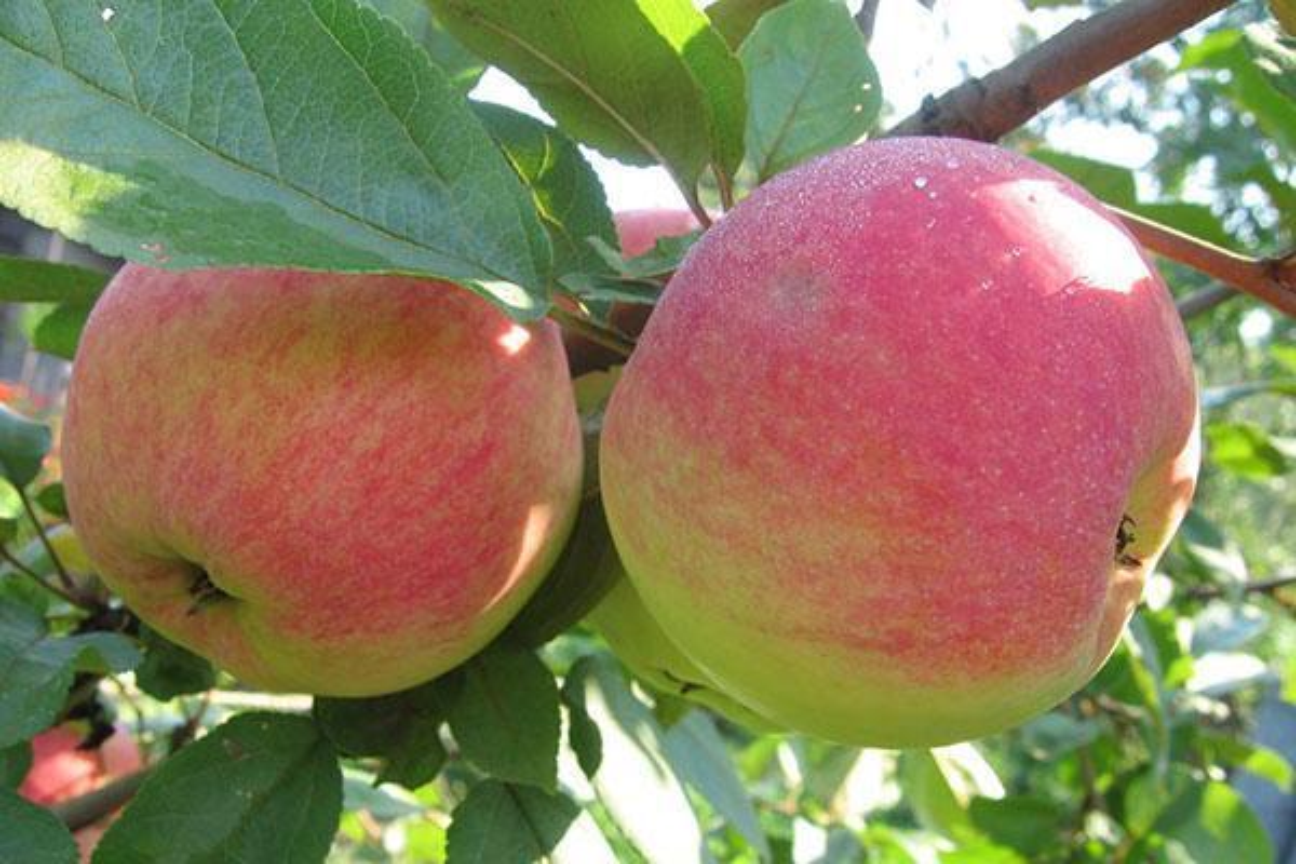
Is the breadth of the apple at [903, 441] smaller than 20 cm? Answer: yes
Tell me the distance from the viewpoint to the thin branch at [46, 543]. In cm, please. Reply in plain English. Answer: Looks like 36.9 cm.
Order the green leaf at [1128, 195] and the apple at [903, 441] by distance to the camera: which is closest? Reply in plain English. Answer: Going with the apple.
